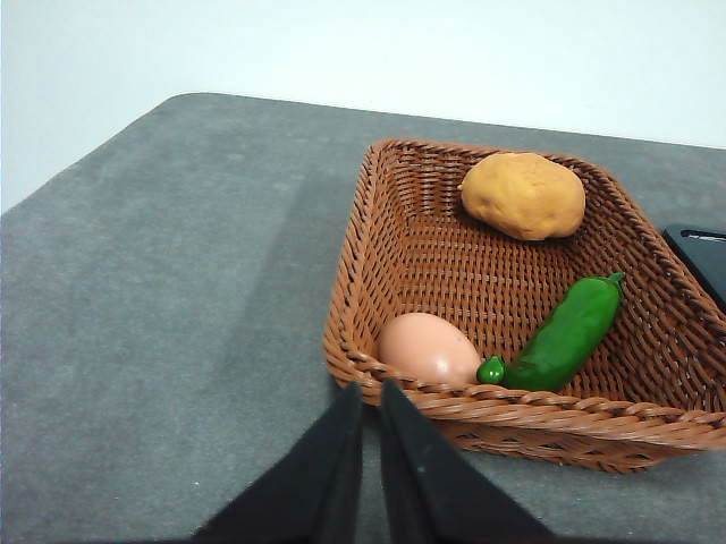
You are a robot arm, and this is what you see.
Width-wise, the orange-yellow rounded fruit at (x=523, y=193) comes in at six centimetres.
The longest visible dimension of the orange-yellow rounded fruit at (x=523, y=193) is nine centimetres.
